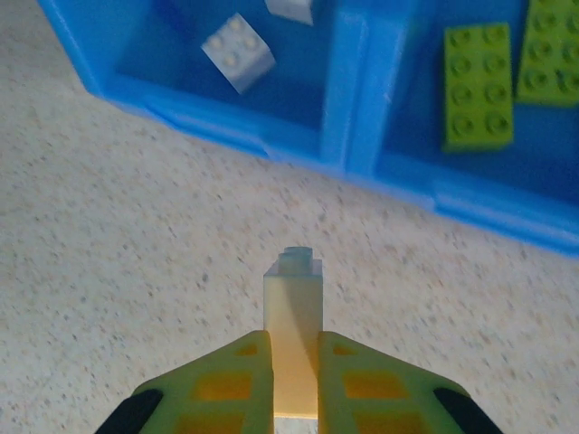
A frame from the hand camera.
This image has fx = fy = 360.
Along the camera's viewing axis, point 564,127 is 189 mm out.
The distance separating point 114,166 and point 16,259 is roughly 106 mm.
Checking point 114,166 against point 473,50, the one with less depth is point 473,50.
